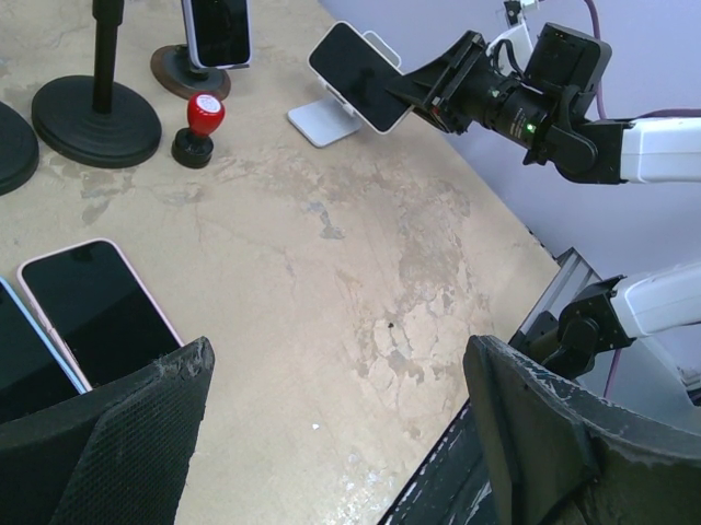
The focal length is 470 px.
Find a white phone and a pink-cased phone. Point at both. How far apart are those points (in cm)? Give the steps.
White phone: at (219, 41), depth ≈ 51.4 cm
Pink-cased phone: at (32, 300), depth ≈ 34.5 cm
Offset across the image ≈ 28.6 cm
Depth offset = 51.4 - 34.5 = 16.9 cm
Total distance = √(offset across the image² + depth offset²) = √(28.6² + 16.9²) = 33.2 cm
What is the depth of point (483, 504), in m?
0.458
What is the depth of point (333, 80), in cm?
60.4
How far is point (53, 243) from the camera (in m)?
0.387
